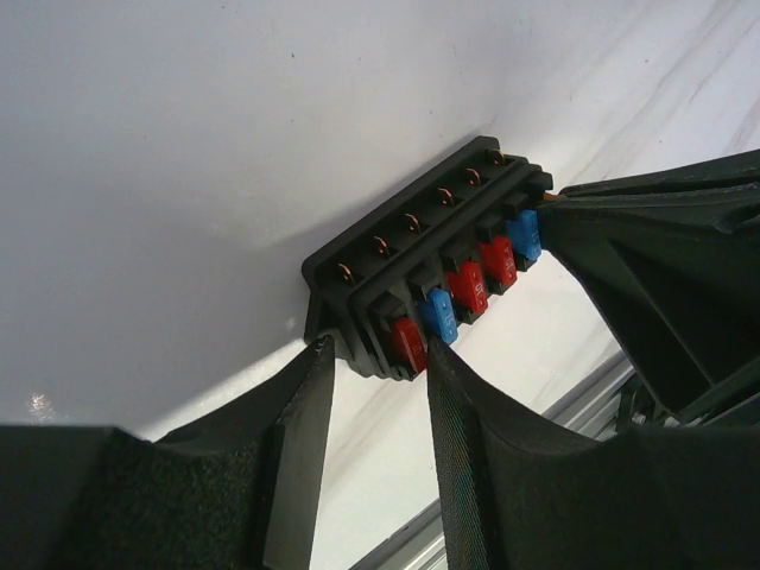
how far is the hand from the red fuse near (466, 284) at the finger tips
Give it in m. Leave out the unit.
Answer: 0.038
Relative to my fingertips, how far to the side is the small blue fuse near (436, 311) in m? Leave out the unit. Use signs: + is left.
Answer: -0.023
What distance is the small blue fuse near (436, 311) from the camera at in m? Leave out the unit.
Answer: 0.139
